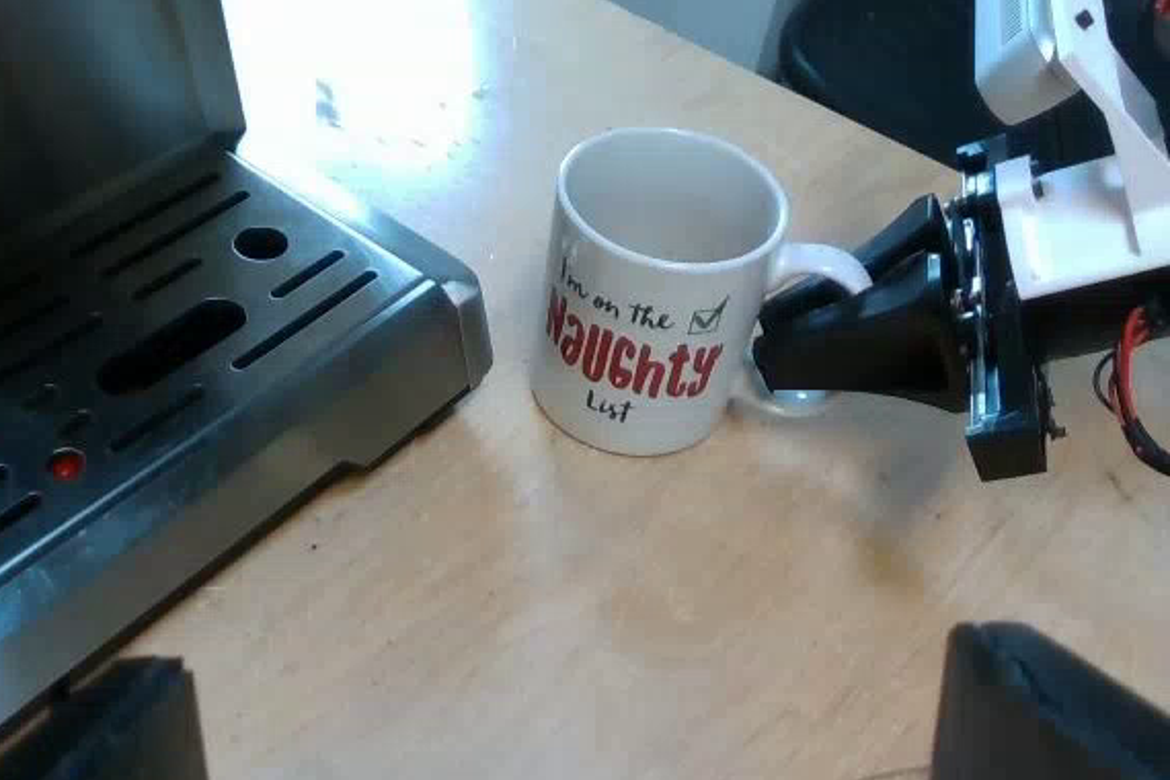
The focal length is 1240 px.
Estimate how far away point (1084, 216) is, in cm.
38.2
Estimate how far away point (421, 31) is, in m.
0.661
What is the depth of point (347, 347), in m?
0.412
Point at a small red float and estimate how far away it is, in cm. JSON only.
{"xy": [66, 464], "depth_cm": 36.9}
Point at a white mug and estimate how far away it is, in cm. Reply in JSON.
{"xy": [661, 300], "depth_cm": 40.4}
